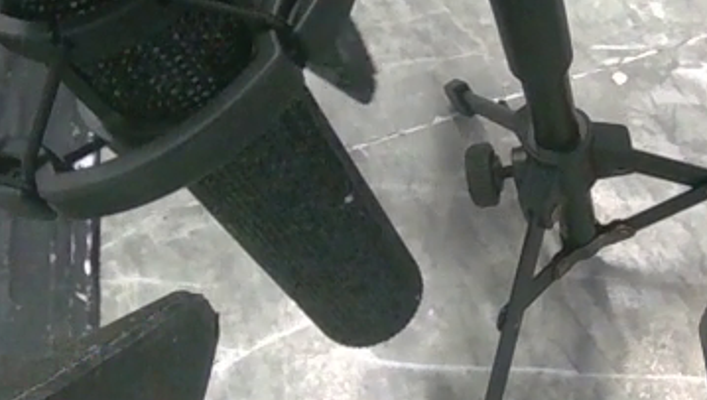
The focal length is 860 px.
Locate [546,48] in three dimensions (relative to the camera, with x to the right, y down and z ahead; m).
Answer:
(0.053, -0.042, 0.229)

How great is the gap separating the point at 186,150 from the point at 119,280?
10.25 inches

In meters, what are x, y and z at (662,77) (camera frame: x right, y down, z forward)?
(0.138, -0.055, 0.367)

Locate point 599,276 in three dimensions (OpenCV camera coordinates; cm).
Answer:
(9.8, 3.1, 33.0)

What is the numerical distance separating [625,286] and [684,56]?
117 millimetres

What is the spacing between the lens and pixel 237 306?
0.381 metres

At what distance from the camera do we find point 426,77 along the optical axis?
412 mm

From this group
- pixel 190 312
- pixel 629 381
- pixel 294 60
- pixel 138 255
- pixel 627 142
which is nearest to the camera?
pixel 190 312

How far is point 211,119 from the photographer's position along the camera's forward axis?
0.542 feet

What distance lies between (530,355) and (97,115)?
0.668ft

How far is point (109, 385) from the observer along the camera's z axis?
4.65 inches

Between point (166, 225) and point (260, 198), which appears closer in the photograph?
point (260, 198)

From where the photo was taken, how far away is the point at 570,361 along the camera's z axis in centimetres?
31.8

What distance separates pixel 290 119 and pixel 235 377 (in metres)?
0.192

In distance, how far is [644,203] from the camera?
34.0 centimetres

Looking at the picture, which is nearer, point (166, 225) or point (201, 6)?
point (201, 6)

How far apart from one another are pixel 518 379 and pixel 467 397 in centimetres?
2.1

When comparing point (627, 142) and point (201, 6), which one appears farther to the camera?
point (627, 142)

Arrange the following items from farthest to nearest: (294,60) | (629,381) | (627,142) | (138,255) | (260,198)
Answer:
(138,255)
(629,381)
(627,142)
(260,198)
(294,60)

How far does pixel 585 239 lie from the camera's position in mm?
311

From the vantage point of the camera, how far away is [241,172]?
0.656 feet

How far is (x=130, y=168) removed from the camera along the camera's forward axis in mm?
164
